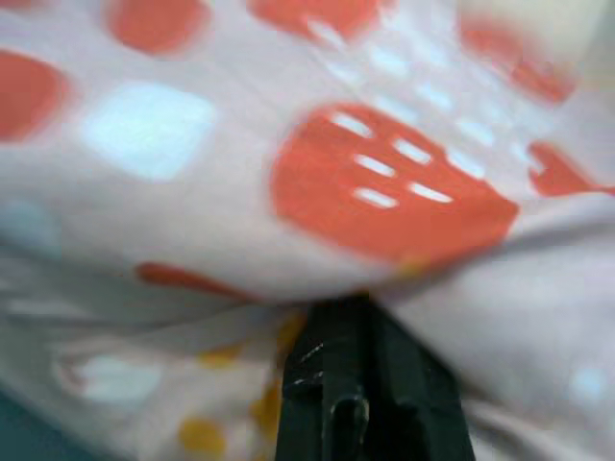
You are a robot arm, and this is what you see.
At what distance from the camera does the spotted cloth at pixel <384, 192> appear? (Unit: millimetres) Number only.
72
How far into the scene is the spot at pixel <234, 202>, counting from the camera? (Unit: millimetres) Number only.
66
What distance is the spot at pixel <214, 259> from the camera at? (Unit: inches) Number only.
2.7
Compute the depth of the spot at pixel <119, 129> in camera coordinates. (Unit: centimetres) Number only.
6.7
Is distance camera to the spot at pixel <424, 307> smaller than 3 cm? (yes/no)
no
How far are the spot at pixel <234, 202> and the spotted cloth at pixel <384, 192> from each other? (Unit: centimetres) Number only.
2.7
